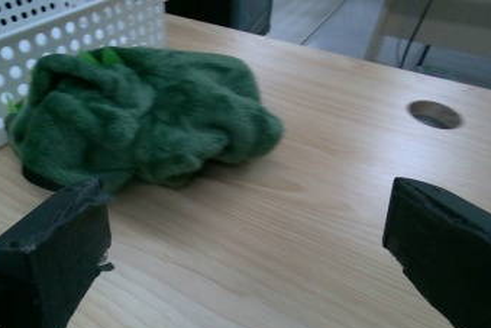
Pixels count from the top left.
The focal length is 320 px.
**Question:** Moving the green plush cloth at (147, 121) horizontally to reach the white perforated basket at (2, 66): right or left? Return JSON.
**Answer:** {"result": "left"}

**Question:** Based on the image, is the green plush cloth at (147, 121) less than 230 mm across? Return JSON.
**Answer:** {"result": true}

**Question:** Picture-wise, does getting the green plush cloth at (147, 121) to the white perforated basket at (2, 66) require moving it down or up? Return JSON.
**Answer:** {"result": "up"}

